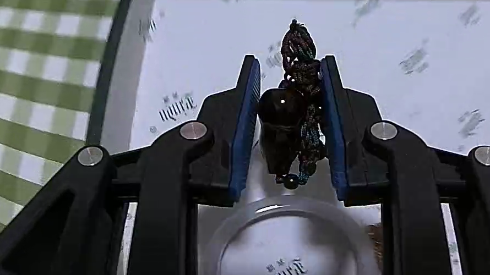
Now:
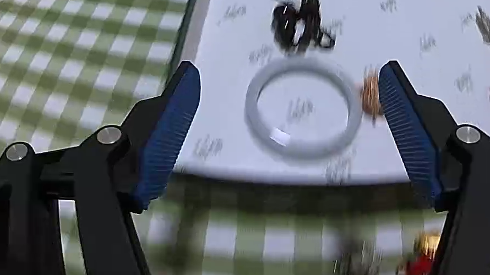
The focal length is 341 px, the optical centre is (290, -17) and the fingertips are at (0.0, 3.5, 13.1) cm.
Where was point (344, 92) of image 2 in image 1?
[348, 237]
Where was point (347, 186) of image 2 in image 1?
out of view
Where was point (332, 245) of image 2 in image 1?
out of view
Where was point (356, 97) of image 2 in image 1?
[365, 242]
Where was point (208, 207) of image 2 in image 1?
out of view
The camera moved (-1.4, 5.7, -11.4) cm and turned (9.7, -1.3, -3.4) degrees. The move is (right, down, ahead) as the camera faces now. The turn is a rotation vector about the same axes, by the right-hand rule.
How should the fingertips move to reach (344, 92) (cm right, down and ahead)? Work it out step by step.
Same point in image 1: (348, 237)
Lens distortion: too large to triangulate
Depth by eye ≈ 20.2 cm
Right of the camera ≈ 3.4 cm
Down from the camera ≈ 6.8 cm
From the fingertips = (right, down, depth) − fingertips = (3.4, 6.8, 20.2) − (0.0, 3.5, 13.1) = (3.4, 3.3, 7.1) cm
Is that point where the fingertips would close? no
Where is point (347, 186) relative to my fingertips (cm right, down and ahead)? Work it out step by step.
Same point in image 1: out of view, so can't triangulate
Depth by eye ≈ 15.9 cm
Right of the camera ≈ 3.0 cm
Down from the camera ≈ 11.0 cm
From the fingertips = (right, down, depth) − fingertips = (3.0, 11.0, 15.9) − (0.0, 3.5, 13.1) = (3.0, 7.5, 2.8) cm
Is that point where the fingertips would close? no
